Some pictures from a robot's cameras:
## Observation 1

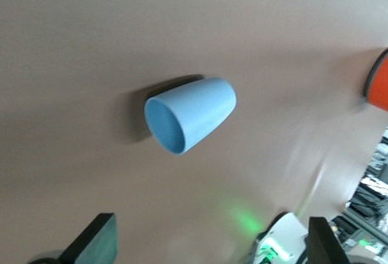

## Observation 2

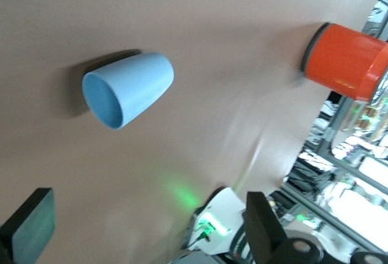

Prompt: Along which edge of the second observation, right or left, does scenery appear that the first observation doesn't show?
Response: right

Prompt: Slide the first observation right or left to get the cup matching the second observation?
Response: left

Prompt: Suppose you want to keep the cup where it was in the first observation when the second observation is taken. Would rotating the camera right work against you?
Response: yes

